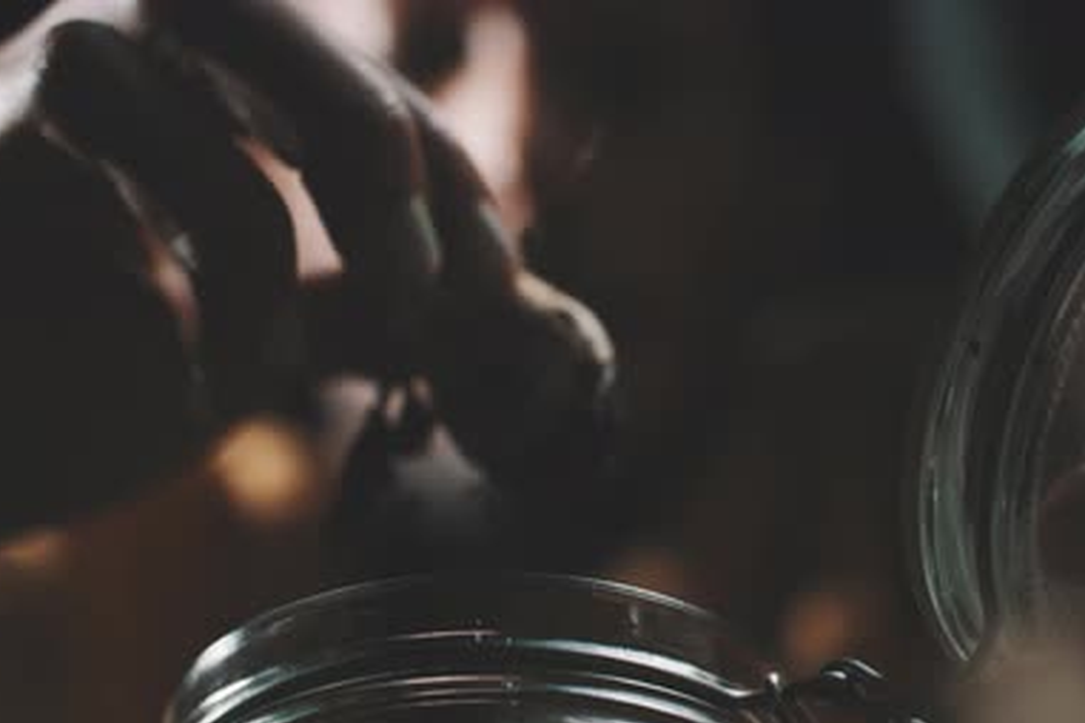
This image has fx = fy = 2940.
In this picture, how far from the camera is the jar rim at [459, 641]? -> roughly 17.0 inches
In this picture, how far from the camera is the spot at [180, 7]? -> roughly 20.1 inches
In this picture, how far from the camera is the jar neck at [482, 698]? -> roughly 17.0 inches
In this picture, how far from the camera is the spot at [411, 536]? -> roughly 21.2 inches
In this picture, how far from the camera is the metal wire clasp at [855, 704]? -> roughly 17.8 inches
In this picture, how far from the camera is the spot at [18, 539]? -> roughly 21.2 inches
